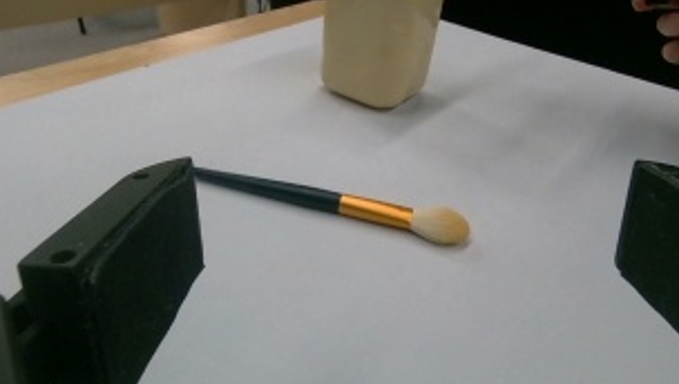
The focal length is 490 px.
### please estimate depth for point [202, 210]
A: 0.574m
B: 1.084m
C: 0.304m
D: 0.161m
C

### does point [653, 144] exceed 0.71m in distance from the camera
A: Yes
B: No
B

### Could you estimate how much farther point [7, 1] is from the camera than point [443, 88]?
A: 5.667m
B: 3.028m
C: 1.618m
D: 0.864m
D

### Where along the depth axis is point [677, 50], counting from the camera?
A: 0.127m
B: 0.383m
C: 0.221m
D: 0.664m
B

### Give me the depth of point [14, 92].
A: 0.432m
B: 1.696m
C: 0.856m
A

